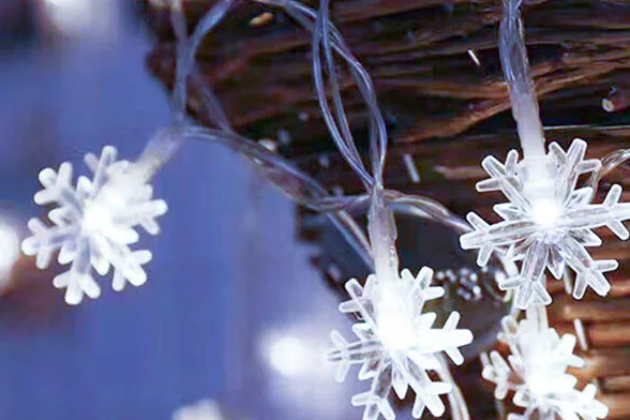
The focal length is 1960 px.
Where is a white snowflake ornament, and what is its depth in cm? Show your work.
Position in the image: (546, 223)
Edges: (540, 302), (555, 144)
Apparent size = sqrt((555 - 540)^2 + (302 - 144)^2) = 159 px
True size: about 3.6 cm
Depth = focal length * true size / apparent size = 1960 * 3.6 / 159 = 44.4 cm
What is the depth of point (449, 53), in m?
0.483
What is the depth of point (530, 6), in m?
0.473
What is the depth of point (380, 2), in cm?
48.5
